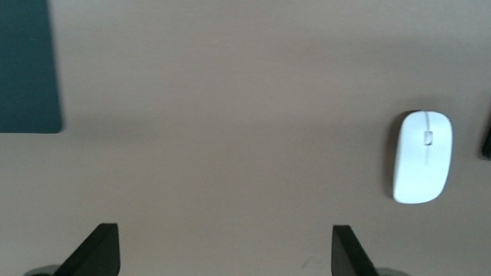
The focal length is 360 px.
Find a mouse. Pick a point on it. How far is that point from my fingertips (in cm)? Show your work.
Where the fingertips would meet: at (225, 245), depth ≈ 16.4 cm
Mouse: at (423, 156), depth ≈ 39.5 cm
Forward = object depth - fingertip depth = 39.5 - 16.4 = 23.1 cm
Right of the fingertips ≈ 20.2 cm
Down from the fingertips ≈ -0.9 cm
Distance = √(forward² + right² + down²) = √(23.1² + 20.2² + (-0.9)²) = 30.7 cm
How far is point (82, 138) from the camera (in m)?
0.399
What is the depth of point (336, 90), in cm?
39.4
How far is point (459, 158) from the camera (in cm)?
42.1
